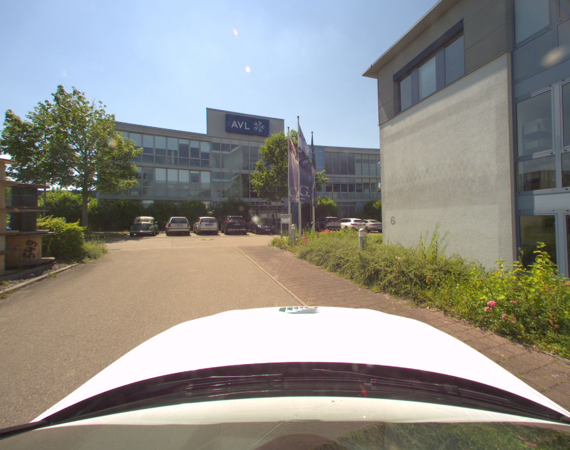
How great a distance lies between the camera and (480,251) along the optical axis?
24.9 ft

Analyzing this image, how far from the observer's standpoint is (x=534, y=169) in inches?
262

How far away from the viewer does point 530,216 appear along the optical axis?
6999mm

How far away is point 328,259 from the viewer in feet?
23.5

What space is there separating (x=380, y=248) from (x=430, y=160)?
18.2 feet

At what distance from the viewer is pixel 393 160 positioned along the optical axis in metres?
11.1

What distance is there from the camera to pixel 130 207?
75.1ft

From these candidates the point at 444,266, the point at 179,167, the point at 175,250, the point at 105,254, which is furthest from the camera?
the point at 179,167

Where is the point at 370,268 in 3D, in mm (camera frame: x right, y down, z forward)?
(1901, 937, 5332)

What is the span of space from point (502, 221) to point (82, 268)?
41.7 ft

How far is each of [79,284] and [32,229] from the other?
2.99m

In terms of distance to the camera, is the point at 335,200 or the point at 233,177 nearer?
the point at 233,177

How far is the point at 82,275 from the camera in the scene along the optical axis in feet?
22.1

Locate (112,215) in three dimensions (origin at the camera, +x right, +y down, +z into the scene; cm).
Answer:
(-1560, -85, 2282)

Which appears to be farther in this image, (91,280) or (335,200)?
(335,200)

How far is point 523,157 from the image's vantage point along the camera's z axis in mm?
6461

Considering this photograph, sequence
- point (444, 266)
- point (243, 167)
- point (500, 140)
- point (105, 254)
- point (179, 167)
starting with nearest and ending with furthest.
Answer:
point (444, 266)
point (500, 140)
point (105, 254)
point (179, 167)
point (243, 167)

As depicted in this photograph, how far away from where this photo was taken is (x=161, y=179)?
27.8m

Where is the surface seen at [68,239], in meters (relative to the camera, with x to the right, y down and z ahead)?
(-7.27, 0.46, 8.54)

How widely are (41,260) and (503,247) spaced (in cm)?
1356

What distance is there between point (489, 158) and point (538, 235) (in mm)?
2596

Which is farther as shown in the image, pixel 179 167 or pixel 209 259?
pixel 179 167

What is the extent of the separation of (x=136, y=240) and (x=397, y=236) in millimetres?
15242
